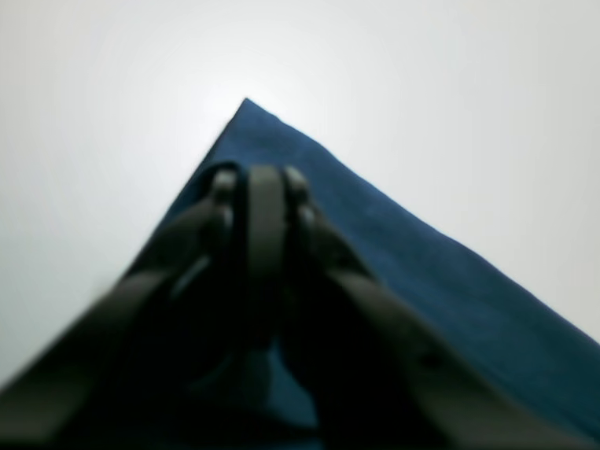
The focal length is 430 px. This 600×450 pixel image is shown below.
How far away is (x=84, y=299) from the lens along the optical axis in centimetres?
14.0

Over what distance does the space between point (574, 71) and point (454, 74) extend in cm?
9.4

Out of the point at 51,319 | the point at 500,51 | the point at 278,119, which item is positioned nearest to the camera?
the point at 51,319

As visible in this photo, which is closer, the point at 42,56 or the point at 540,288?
the point at 42,56

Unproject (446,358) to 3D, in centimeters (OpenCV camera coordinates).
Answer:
(2.2, 2.0, 6.8)

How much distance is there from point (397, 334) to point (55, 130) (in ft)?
0.464

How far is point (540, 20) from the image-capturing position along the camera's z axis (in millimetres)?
276

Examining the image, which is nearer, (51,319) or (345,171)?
(51,319)

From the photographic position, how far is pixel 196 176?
0.544 feet

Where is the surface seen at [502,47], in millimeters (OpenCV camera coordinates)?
(114, -101, 257)

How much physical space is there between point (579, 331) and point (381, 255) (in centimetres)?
11.3

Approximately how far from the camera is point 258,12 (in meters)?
0.196

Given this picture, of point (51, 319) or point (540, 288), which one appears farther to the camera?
point (540, 288)

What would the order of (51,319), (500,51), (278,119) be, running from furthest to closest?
(500,51), (278,119), (51,319)

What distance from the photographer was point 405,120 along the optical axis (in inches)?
8.49

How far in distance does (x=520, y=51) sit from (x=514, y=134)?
0.188 ft

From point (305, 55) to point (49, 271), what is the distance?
144mm

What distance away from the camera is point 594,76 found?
283 millimetres

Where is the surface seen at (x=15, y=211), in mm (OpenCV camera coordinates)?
(-99, -5, 137)

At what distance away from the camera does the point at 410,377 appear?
63mm

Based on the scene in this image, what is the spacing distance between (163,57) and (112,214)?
0.232 feet

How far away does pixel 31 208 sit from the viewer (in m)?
0.139

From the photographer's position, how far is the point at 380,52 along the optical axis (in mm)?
220
